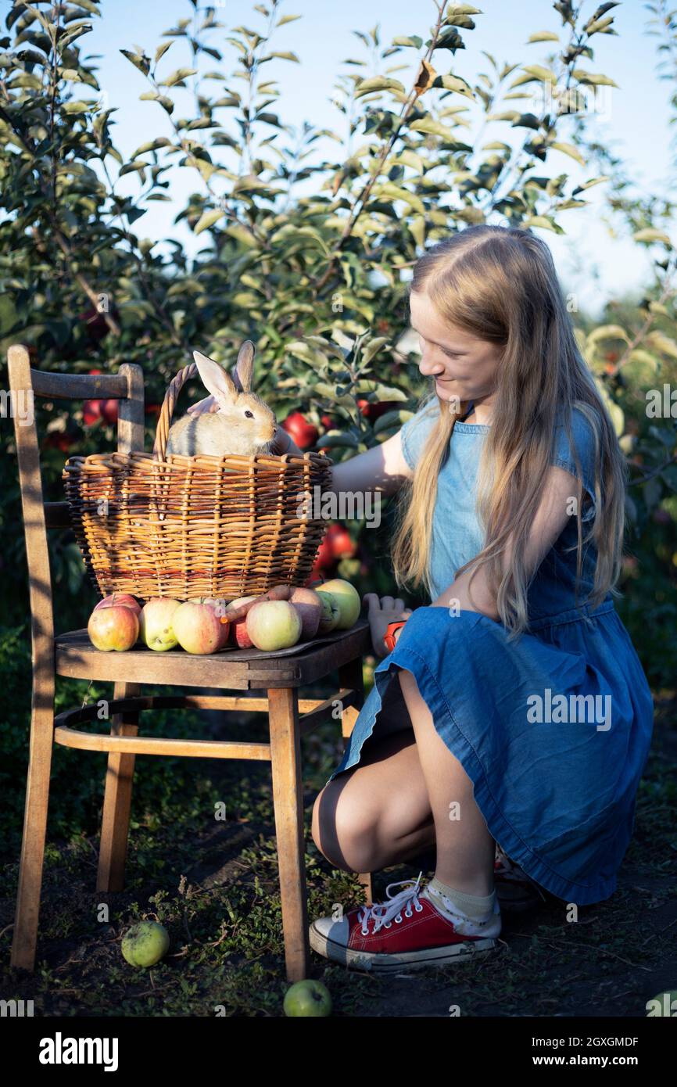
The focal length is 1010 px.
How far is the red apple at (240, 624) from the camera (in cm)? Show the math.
Edges: (242, 598), (240, 649)
Actual span ~ 9.9 cm
Span in the image = sqrt((242 - 240)**2 + (649 - 598)**2) = 51 px
Distance = focal length * actual span / span in the image = 1010 * 9.9 / 51 = 196.1 cm
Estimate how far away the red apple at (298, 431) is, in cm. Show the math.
Edges: (289, 415), (313, 446)
Actual span ~ 12.4 cm
Span in the image = sqrt((313 - 289)**2 + (446 - 415)**2) = 39 px
Distance = focal length * actual span / span in the image = 1010 * 12.4 / 39 = 321.1 cm
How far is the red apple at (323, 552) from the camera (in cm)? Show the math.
Edges: (329, 532), (317, 570)
Actual span ~ 13.7 cm
Span in the image = sqrt((329 - 317)**2 + (570 - 532)**2) = 40 px
Distance = focal length * actual span / span in the image = 1010 * 13.7 / 40 = 345.9 cm
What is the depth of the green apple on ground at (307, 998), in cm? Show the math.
Edges: (283, 1000), (332, 1000)
Actual span ~ 8.7 cm
Span in the image = 332 - 283 = 49 px
Distance = focal length * actual span / span in the image = 1010 * 8.7 / 49 = 179.3 cm
